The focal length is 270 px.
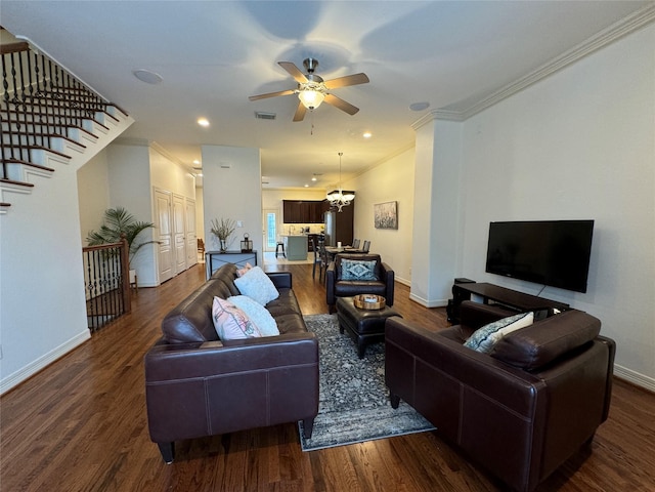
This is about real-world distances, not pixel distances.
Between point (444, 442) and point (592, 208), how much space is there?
99.3 inches

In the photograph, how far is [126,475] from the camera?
148 centimetres

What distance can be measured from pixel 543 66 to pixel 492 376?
3310 mm

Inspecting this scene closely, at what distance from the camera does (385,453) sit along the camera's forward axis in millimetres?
1621

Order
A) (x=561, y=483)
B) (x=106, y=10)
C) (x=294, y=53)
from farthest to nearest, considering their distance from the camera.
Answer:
(x=294, y=53)
(x=106, y=10)
(x=561, y=483)

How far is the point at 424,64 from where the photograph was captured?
2809 mm

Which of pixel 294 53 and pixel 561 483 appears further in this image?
pixel 294 53

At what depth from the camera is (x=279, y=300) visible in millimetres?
3076

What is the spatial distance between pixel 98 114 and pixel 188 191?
15.6ft

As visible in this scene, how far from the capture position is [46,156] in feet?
8.80

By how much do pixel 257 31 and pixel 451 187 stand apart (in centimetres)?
336

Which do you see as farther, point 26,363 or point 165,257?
point 165,257

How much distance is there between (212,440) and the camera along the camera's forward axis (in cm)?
173

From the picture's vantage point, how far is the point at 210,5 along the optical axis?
204 centimetres

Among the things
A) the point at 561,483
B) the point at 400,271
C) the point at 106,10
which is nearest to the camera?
the point at 561,483

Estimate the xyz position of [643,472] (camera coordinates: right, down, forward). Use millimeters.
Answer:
(1740, 1243, 1500)

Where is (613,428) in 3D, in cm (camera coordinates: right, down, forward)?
(190, 122, 181)

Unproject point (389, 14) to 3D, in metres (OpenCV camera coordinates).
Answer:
(0.48, -1.80, 2.13)

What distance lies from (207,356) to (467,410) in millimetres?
1358

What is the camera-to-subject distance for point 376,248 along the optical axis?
7.49m

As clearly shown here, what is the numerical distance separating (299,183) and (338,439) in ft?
32.3

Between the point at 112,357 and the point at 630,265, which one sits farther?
the point at 112,357

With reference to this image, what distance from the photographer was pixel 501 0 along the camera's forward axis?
6.52ft
